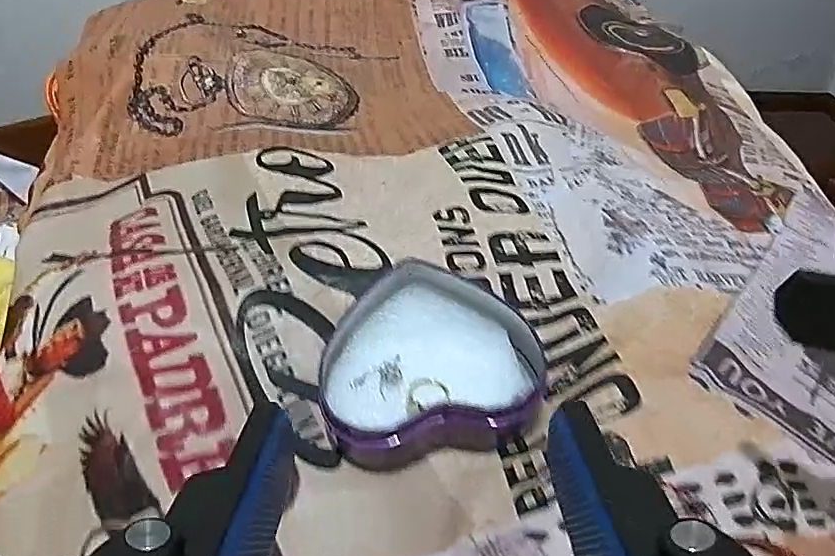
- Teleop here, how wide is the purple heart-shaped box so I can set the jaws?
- 0.099 m.
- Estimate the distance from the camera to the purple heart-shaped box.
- 0.279 m.
